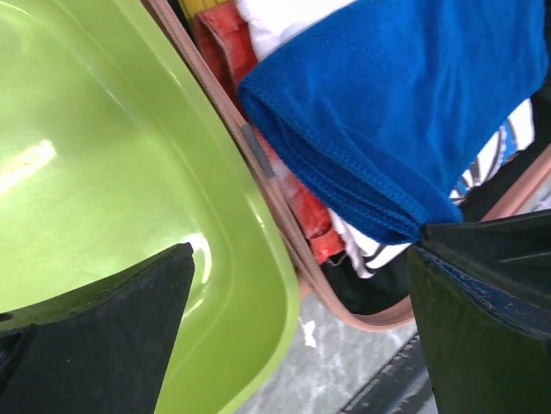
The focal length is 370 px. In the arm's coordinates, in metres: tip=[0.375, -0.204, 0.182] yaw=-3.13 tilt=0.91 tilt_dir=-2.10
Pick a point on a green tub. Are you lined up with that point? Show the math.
Green tub: at (100, 176)
Where the gripper would land, going straight down: (204, 212)
Offset right in the picture ≈ -0.060 m
Offset up in the picture ≈ 0.025 m
Picture right, in the arm's axes = (cos(yaw), sin(yaw)) = (cos(-3.13), sin(-3.13)) = (-1.000, -0.012)
Picture up, in the arm's axes = (-sin(yaw), cos(yaw)) = (0.012, -1.000)
Move = offset right × picture right + offset up × picture up = -0.060 × (-1.000, -0.012) + 0.025 × (0.012, -1.000) = (0.060, -0.024) m
Target = tip + move = (0.375, -0.204) + (0.060, -0.024) = (0.435, -0.228) m
Length of the move = √(0.060² + (-0.024)²) = 0.065 m
Lined up (within 0.02 m)? 0.065 ≥ 0.02, so no
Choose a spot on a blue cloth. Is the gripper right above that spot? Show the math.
Blue cloth: at (379, 101)
Where the gripper would land, going straight down: (204, 212)
Offset right in the picture ≈ 0.083 m
Offset up in the picture ≈ 0.070 m
Picture right, in the arm's axes = (cos(yaw), sin(yaw)) = (cos(-3.13), sin(-3.13)) = (-1.000, -0.012)
Picture up, in the arm's axes = (-sin(yaw), cos(yaw)) = (0.012, -1.000)
Move = offset right × picture right + offset up × picture up = 0.083 × (-1.000, -0.012) + 0.070 × (0.012, -1.000) = (-0.082, -0.071) m
Target = tip + move = (0.375, -0.204) + (-0.082, -0.071) = (0.293, -0.275) m
Length of the move = √((-0.082)² + (-0.071)²) = 0.108 m
Lined up (within 0.02 m)? 0.108 ≥ 0.02, so no
